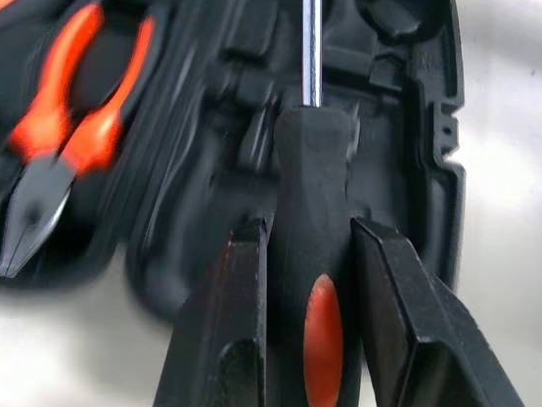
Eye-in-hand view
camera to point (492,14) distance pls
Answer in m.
0.273
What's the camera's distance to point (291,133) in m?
0.095
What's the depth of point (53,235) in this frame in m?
0.154
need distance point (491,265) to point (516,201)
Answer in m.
0.045
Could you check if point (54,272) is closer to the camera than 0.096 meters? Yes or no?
No.
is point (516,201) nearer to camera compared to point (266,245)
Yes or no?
No.
